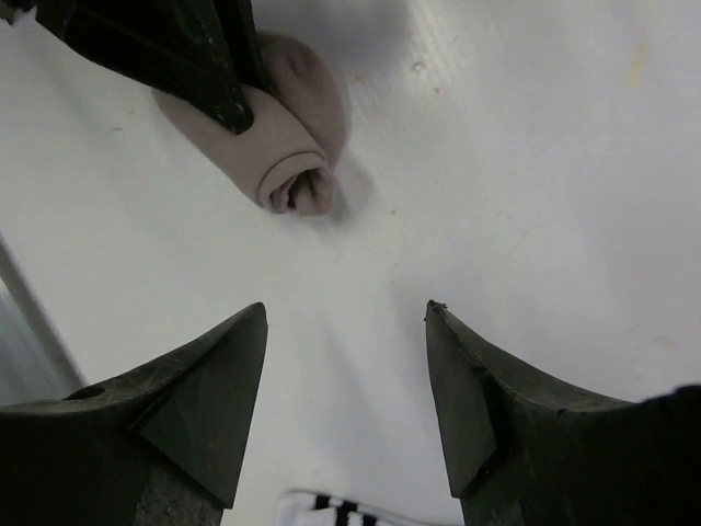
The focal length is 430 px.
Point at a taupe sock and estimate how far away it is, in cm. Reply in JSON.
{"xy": [280, 163], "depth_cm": 19.8}
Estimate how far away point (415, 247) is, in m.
0.24
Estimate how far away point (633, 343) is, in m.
0.23
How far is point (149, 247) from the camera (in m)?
0.26
